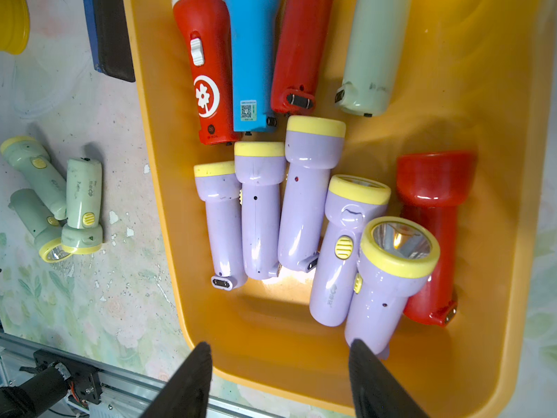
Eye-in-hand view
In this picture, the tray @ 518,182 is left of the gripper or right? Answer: Going by the photo, right.
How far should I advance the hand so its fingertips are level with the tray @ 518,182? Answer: 2 inches forward.
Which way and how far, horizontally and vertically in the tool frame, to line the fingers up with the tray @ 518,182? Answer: Shift 5 inches right and 2 inches up.
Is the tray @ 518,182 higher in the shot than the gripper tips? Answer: Yes.
